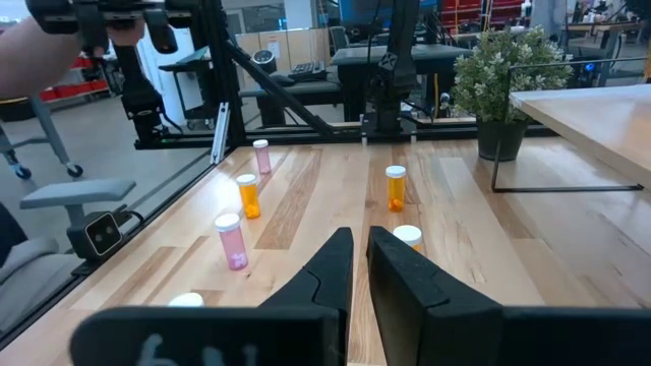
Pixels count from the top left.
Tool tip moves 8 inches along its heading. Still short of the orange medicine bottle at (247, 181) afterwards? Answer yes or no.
yes
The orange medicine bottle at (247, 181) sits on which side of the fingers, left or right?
left
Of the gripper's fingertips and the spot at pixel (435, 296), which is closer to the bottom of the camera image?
the spot at pixel (435, 296)
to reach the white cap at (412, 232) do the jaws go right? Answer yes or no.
yes
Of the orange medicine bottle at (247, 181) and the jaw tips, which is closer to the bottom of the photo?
the jaw tips
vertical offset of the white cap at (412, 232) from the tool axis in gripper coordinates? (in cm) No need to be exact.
down: 10
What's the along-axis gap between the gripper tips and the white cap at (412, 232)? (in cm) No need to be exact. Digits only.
18
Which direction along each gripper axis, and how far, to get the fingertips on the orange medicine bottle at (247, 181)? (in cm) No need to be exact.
left: 13, down: 10, forward: 34
